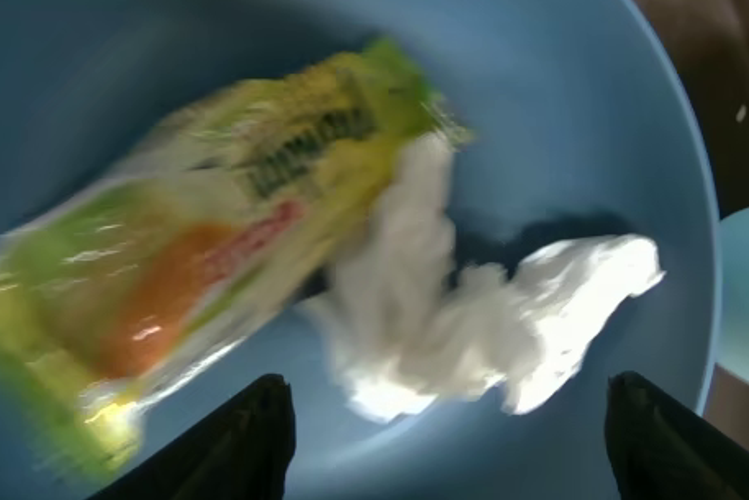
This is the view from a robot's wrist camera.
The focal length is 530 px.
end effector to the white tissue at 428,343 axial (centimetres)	3.4
